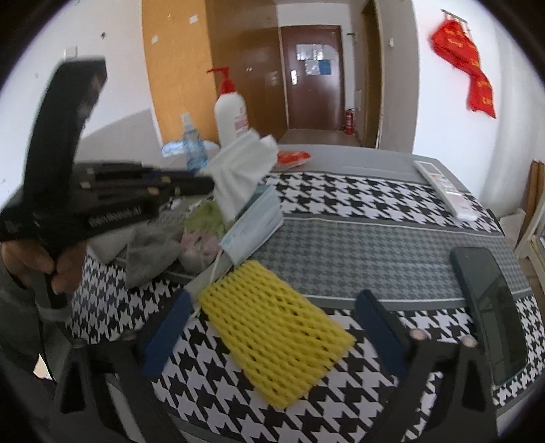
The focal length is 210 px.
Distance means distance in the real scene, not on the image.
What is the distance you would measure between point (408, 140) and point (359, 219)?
1246mm

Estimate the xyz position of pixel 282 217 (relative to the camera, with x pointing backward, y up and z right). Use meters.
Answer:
(-0.237, 0.016, 0.011)

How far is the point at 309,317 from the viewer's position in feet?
0.461

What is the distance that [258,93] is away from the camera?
189.7 centimetres

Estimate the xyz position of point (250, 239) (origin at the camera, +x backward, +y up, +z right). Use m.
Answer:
(-0.195, -0.007, -0.021)

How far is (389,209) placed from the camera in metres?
0.248

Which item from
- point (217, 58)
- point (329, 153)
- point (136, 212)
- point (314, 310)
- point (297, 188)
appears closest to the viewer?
point (136, 212)

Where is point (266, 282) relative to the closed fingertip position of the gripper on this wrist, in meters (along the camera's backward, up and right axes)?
(-0.039, -0.005, -0.006)

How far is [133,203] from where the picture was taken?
98 mm

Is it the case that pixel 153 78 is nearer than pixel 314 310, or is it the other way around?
pixel 314 310

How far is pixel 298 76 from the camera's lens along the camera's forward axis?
9.341 ft

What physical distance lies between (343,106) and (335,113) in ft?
0.685

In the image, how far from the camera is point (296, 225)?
0.790ft

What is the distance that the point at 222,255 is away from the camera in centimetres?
17.7

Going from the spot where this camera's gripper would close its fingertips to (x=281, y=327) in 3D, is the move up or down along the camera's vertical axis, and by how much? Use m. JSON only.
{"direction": "down", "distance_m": 0.032}

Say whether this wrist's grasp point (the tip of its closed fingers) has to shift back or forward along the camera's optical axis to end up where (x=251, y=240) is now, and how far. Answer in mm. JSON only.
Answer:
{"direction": "forward", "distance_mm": 67}

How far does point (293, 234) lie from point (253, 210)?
56mm

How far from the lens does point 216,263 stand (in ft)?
0.571

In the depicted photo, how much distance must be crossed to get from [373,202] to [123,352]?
299 mm

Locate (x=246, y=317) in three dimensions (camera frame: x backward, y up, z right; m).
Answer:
(-0.146, -0.064, -0.020)

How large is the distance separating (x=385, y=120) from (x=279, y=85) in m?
2.019

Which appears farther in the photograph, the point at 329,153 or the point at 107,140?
the point at 329,153

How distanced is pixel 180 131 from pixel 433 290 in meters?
1.735

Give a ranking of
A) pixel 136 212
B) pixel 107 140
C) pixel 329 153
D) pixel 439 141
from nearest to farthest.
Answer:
pixel 136 212 < pixel 107 140 < pixel 329 153 < pixel 439 141

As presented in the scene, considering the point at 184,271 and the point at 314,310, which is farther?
the point at 184,271

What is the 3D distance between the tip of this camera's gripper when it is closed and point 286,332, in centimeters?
3.5

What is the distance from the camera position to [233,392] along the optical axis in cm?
11.1
